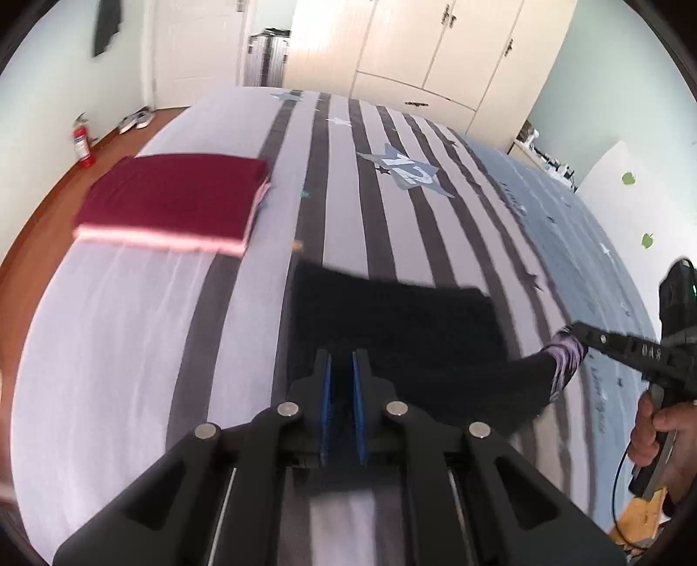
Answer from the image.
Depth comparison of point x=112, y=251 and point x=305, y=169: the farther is point x=305, y=169.
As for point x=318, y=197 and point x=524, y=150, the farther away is point x=524, y=150.
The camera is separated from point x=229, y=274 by 264 millimeters.
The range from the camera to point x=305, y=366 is 215 millimeters.
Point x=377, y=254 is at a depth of 325 millimeters.
